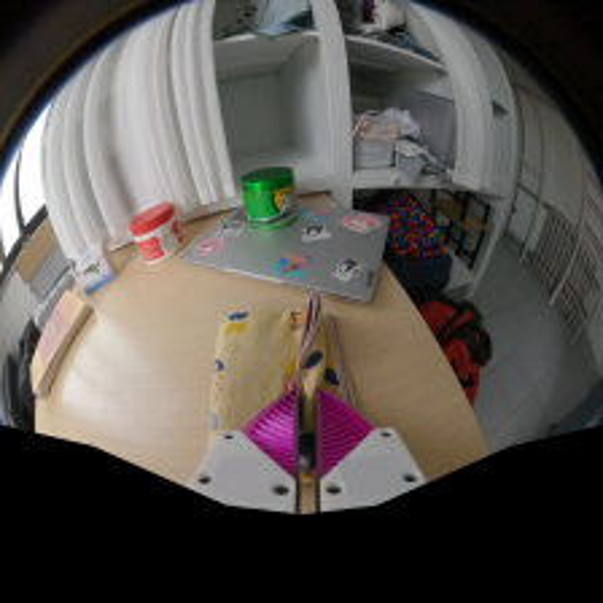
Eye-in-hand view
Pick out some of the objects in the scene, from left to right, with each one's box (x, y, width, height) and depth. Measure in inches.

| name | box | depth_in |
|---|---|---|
| red and white container | [129, 202, 54, 62] | 13.4 |
| gray laptop | [180, 205, 210, 97] | 12.6 |
| green jar | [240, 167, 56, 62] | 12.9 |
| clear plastic bin | [353, 116, 45, 54] | 17.3 |
| white shelving unit | [353, 167, 88, 21] | 19.6 |
| colorful patterned bag | [374, 191, 73, 67] | 27.0 |
| red backpack | [417, 296, 76, 110] | 34.4 |

